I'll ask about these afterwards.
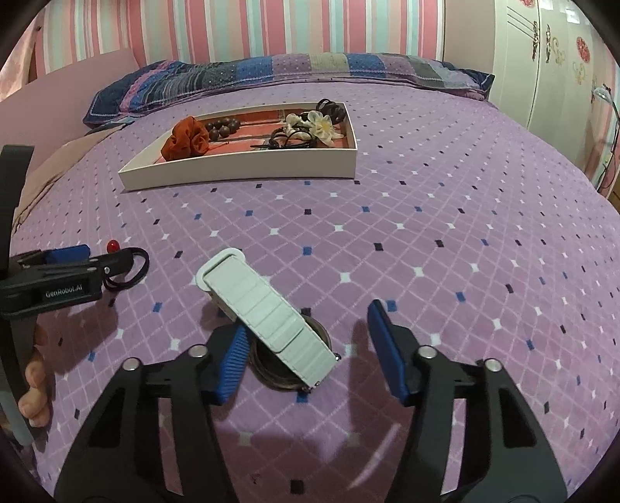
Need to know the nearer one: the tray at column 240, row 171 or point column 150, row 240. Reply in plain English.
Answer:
Checking the tray at column 240, row 171 against point column 150, row 240, the one with less depth is point column 150, row 240.
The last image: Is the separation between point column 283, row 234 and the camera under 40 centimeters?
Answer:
Yes.
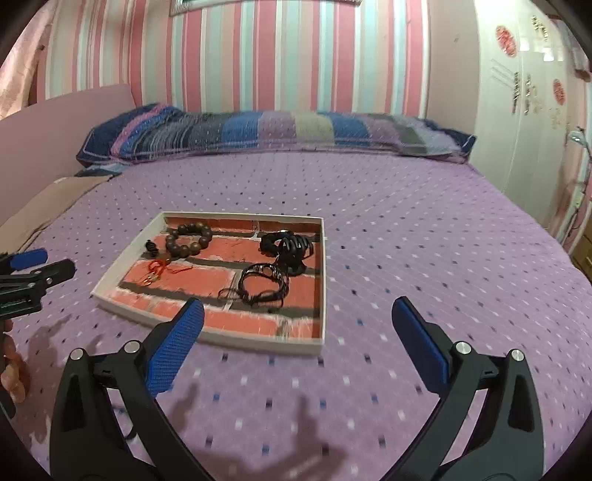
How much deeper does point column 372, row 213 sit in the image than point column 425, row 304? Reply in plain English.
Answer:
Behind point column 425, row 304, at a greater camera distance, sits point column 372, row 213, by 21 centimeters.
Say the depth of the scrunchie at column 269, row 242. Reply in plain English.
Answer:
From where the picture was taken, the scrunchie at column 269, row 242 is about 37 centimeters away.
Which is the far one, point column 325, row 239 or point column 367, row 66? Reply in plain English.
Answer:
Out of point column 325, row 239 and point column 367, row 66, the one further from the camera is point column 367, row 66.
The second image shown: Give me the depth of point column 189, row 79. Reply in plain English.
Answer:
Along the camera's viewing axis, point column 189, row 79 is 125 centimeters out.
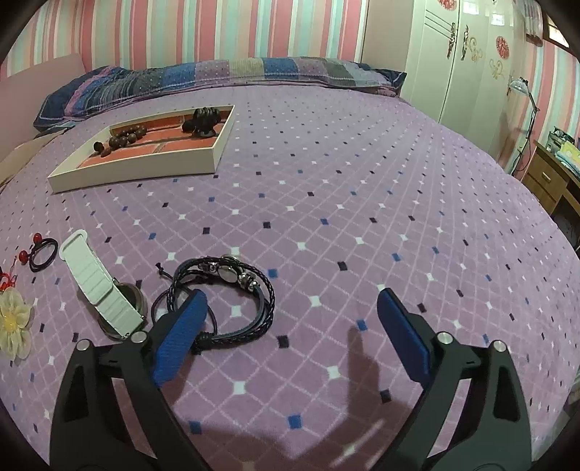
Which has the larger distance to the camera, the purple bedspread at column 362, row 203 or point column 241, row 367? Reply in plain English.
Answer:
As for the purple bedspread at column 362, row 203 and point column 241, row 367, the farther away is the purple bedspread at column 362, row 203.
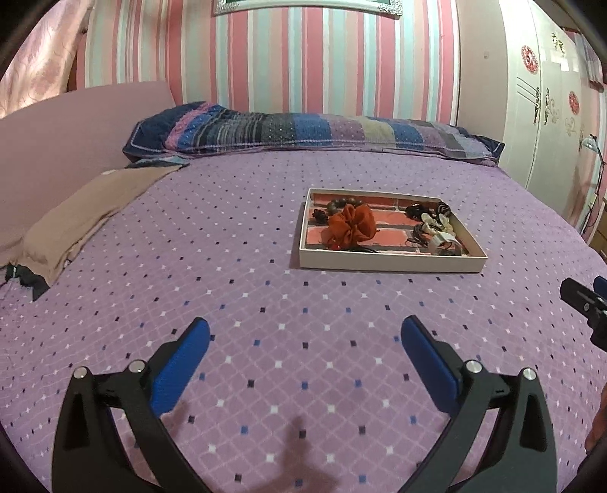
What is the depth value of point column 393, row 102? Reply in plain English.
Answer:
Point column 393, row 102 has a depth from the camera of 142 centimeters.
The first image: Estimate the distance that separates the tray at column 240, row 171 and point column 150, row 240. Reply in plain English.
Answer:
The distance separating the tray at column 240, row 171 and point column 150, row 240 is roughly 13 centimeters.
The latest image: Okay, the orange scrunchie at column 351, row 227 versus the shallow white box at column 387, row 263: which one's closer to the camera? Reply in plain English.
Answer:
For the orange scrunchie at column 351, row 227 versus the shallow white box at column 387, row 263, closer to the camera is the shallow white box.
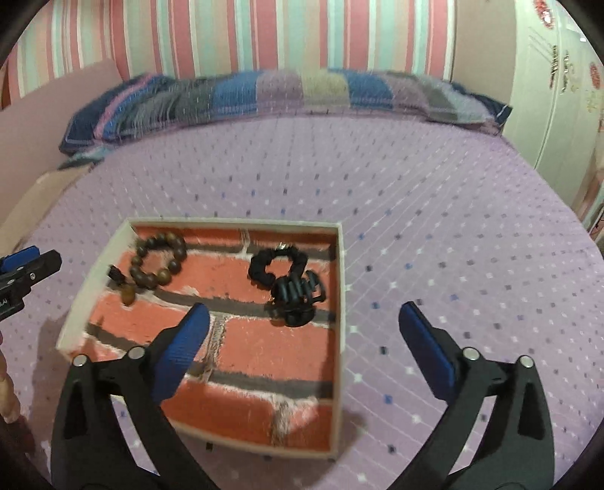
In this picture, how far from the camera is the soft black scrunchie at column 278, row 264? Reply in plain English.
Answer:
The distance between the lens and the soft black scrunchie at column 278, row 264 is 28 centimeters.
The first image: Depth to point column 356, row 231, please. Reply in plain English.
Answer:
Point column 356, row 231 appears at a camera distance of 19 centimeters.
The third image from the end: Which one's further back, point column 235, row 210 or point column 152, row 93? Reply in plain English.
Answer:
When point column 235, row 210 and point column 152, row 93 are compared by camera distance, the farther is point column 152, row 93.
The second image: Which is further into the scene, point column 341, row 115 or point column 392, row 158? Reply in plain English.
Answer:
Ranking point column 341, row 115 and point column 392, row 158 by depth, the farther comes out as point column 341, row 115.
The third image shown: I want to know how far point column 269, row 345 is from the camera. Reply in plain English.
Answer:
Seen from the camera, point column 269, row 345 lies at a depth of 12 centimeters.
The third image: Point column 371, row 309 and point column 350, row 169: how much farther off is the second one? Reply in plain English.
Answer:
Compared with point column 371, row 309, point column 350, row 169 is farther from the lens by 16 centimeters.
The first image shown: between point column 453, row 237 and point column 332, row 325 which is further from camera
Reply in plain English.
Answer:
Out of point column 453, row 237 and point column 332, row 325, the one further from the camera is point column 453, row 237.
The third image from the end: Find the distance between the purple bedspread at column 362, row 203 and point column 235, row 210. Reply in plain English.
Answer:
The distance from the purple bedspread at column 362, row 203 to point column 235, row 210 is 14 centimeters.
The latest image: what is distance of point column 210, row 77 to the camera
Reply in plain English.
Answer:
The range from the camera to point column 210, row 77 is 103 centimeters.
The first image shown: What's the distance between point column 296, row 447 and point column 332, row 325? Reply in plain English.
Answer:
Point column 296, row 447 and point column 332, row 325 are 7 centimeters apart.
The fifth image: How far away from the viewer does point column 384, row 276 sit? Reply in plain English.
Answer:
From where the picture was taken, point column 384, row 276 is about 26 centimeters away.
